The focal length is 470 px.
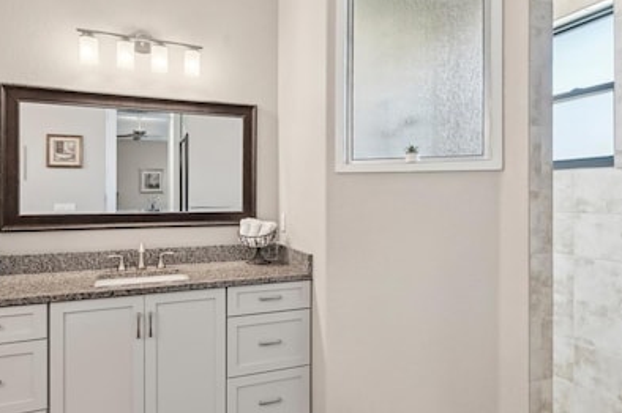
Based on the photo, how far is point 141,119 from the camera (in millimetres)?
2719

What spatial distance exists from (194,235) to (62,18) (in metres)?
1.44

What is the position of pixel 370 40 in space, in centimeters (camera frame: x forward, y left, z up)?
(231, -29, 83)

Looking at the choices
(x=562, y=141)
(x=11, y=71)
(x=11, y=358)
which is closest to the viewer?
(x=11, y=358)

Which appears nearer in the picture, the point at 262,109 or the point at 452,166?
the point at 452,166

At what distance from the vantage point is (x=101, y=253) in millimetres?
2621

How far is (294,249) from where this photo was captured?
2727mm

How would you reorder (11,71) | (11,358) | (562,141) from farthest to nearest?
(562,141) > (11,71) > (11,358)

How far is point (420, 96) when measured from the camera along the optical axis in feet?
7.29

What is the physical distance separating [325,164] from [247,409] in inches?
51.5

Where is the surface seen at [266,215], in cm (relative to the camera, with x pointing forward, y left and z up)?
(305, 30, -5)

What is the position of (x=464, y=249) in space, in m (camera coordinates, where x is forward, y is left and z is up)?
(2.06, -0.66, -0.18)

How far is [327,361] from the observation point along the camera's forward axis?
238 cm

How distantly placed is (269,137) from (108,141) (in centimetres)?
98

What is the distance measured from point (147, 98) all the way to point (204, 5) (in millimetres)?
695

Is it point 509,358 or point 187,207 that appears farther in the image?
point 187,207

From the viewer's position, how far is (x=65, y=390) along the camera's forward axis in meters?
2.04

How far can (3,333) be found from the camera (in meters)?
1.93

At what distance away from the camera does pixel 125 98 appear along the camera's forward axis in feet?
8.77

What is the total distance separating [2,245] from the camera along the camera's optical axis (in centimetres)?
242

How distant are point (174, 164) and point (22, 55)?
0.98 meters

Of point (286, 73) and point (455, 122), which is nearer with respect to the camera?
point (455, 122)

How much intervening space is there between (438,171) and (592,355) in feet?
4.95
